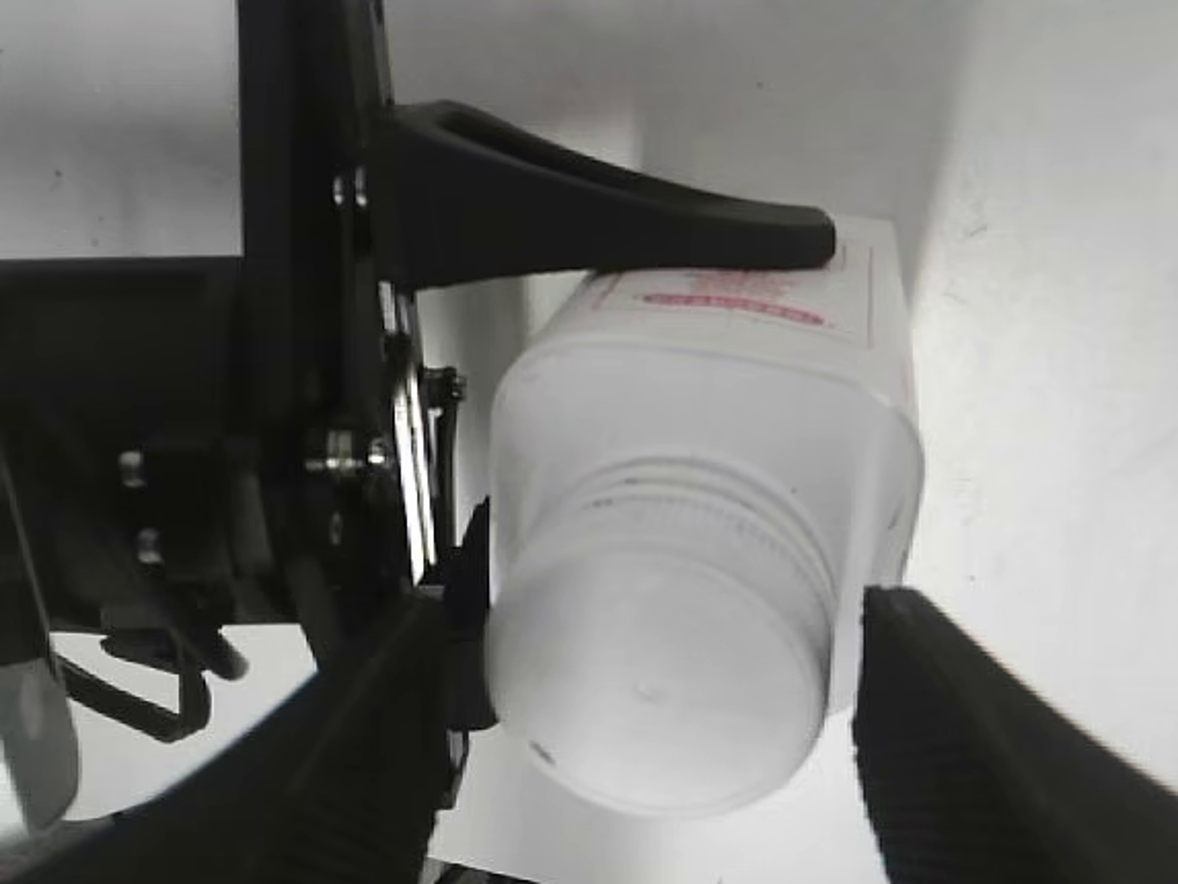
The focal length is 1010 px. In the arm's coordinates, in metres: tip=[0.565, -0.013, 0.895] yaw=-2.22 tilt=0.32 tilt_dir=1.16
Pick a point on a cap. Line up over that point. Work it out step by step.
Cap: pixel (669, 687)
Spot straight below the gripper: (652, 667)
Offset right in the image ≈ 0.003 m
Offset up in the image ≈ 0.001 m
Image right, in the arm's axes = (cos(yaw), sin(yaw)) = (cos(-2.22), sin(-2.22)) = (-0.605, -0.797)
Image up, in the arm's axes = (-sin(yaw), cos(yaw)) = (0.797, -0.605)
Move = offset right × image right + offset up × image up = 0.003 × (-0.605, -0.797) + 0.001 × (0.797, -0.605) = (-0.001, -0.003) m
Target = tip + move = (0.565, -0.013) + (-0.001, -0.003) = (0.564, -0.016) m
Length of the move = √((-0.001)² + (-0.003)²) = 0.003 m
Lined up before the move (within 0.02 m)? 0.003 < 0.02, so yes
